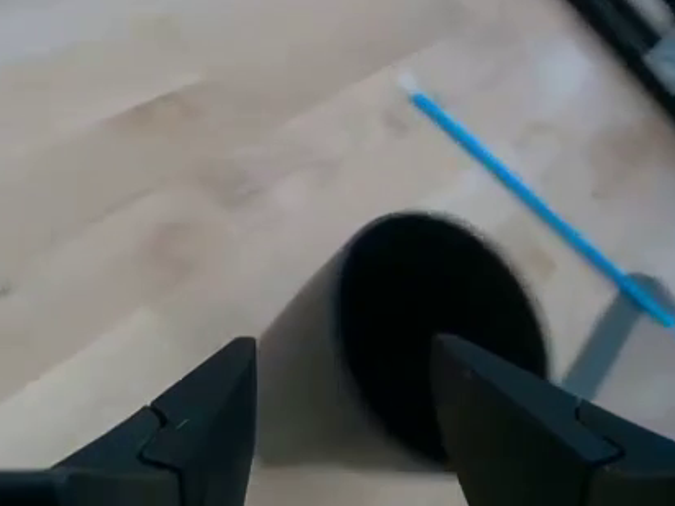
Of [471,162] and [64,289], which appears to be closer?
[64,289]

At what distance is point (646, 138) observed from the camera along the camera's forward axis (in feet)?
1.714

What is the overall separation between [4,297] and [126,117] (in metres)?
0.114

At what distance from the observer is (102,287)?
23.7 cm

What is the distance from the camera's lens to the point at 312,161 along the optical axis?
1.065 feet

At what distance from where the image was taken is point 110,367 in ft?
0.739

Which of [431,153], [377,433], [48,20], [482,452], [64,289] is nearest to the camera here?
[482,452]

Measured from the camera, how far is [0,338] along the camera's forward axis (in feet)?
0.686

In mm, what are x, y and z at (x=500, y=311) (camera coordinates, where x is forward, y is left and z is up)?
(179, -53, -19)

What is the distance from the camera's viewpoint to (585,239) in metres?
0.418

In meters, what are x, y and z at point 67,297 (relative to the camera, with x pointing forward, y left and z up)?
(0.228, 0.121, -0.020)

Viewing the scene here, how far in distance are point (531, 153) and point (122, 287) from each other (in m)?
0.328

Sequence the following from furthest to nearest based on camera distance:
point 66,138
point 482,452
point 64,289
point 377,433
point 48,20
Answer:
point 48,20
point 66,138
point 64,289
point 377,433
point 482,452

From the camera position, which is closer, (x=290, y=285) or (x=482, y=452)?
(x=482, y=452)

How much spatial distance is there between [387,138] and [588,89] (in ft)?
0.840

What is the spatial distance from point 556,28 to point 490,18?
88mm

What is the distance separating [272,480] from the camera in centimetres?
24.0

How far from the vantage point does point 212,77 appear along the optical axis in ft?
1.027

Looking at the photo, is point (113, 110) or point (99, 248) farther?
point (113, 110)

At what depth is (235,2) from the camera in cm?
34.6

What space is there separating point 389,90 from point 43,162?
235 mm

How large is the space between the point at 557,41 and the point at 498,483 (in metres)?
0.528

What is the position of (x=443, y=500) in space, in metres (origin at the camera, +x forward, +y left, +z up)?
(0.277, -0.054, -0.128)
